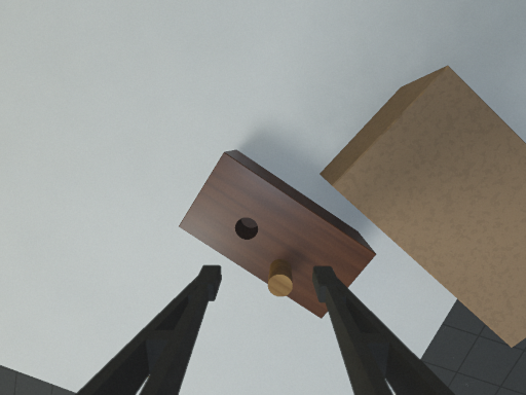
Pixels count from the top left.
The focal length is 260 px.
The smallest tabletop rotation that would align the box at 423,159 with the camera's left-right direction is 41 deg.
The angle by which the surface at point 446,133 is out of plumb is 90 deg.
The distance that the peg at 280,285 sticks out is 0.7 inches.
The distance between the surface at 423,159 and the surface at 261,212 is 3.5 inches.
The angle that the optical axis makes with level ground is 77 deg.
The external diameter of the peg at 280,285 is 0.5 inches.
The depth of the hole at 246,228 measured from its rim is 0.9 inches.
